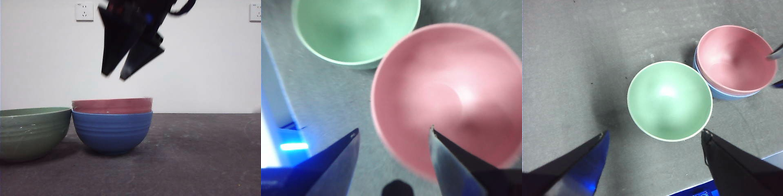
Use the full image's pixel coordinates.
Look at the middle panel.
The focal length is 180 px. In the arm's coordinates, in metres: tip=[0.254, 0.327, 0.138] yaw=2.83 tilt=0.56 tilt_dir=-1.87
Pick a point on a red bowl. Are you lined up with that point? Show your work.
Red bowl: pixel (446, 98)
Spot straight below the gripper: (394, 132)
Error right in the picture ~ 0.067 m
Error up in the picture ~ 0.045 m
Picture right, in the arm's axes = (cos(yaw), sin(yaw)) = (cos(2.83), sin(2.83)) = (-0.952, 0.307)
Picture up, in the arm's axes = (-sin(yaw), cos(yaw)) = (-0.307, -0.952)
Move = error right * picture right + error up * picture up = 0.067 * (-0.952, 0.307) + 0.045 * (-0.307, -0.952) = (-0.078, -0.022) m
Target = tip + move = (0.254, 0.327) + (-0.078, -0.022) = (0.176, 0.305) m
Length of the move = sqrt((-0.078)**2 + (-0.022)**2) = 0.081 m
Lined up (within 0.02 m)? 0.081 >= 0.02, so no
